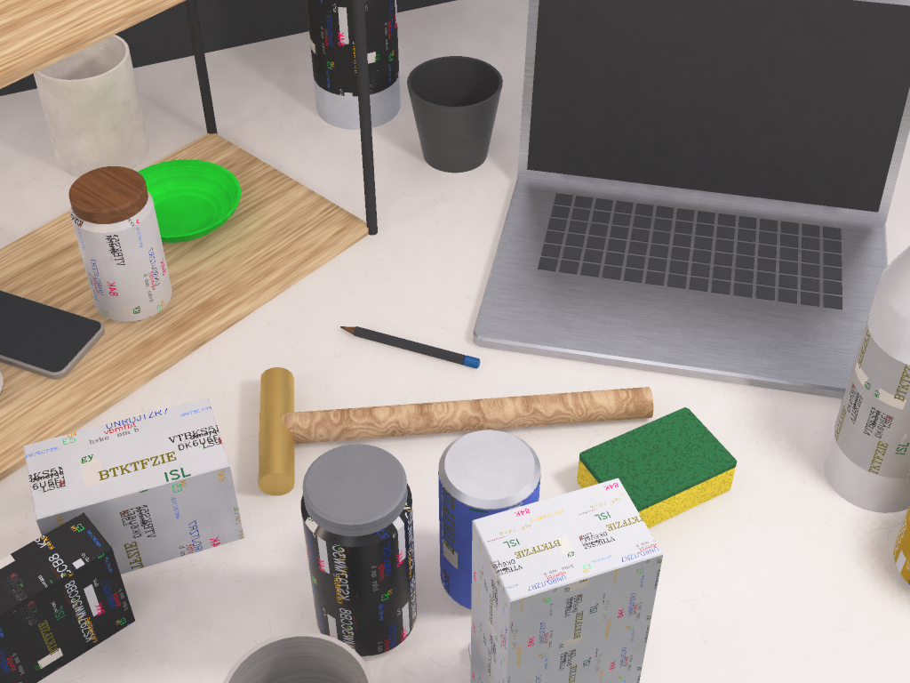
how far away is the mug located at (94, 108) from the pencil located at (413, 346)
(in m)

about 0.396 metres

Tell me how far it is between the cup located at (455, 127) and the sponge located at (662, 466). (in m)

about 0.423 metres

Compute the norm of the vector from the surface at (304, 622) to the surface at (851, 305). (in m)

about 0.540 metres

